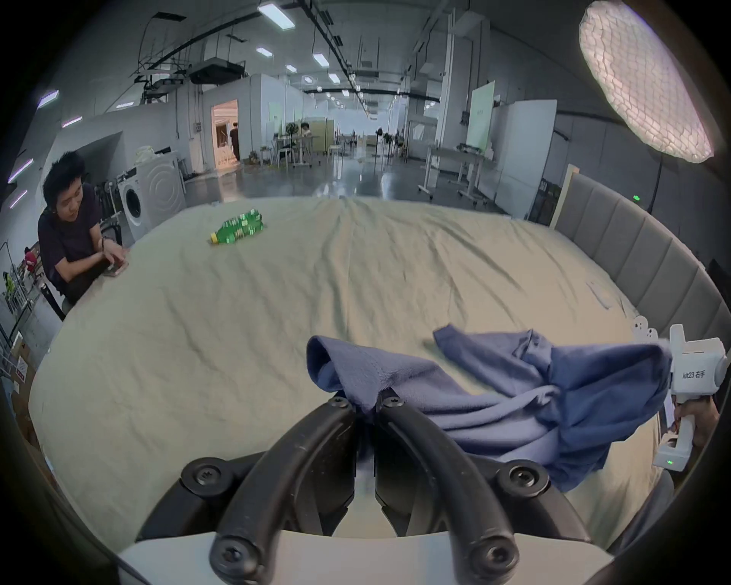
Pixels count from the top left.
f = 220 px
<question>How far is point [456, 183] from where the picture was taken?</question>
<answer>Around 3.95 m.</answer>
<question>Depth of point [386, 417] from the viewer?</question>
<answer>Close to 0.08 m.</answer>
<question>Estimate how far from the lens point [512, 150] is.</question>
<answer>I'd say 2.27 m.</answer>
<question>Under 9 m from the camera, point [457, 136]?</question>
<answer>yes</answer>
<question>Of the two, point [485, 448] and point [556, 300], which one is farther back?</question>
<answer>My answer is point [556, 300].</answer>
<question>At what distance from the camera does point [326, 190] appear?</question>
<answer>2.92 m or so.</answer>
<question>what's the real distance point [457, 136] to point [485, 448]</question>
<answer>About 6.14 m.</answer>
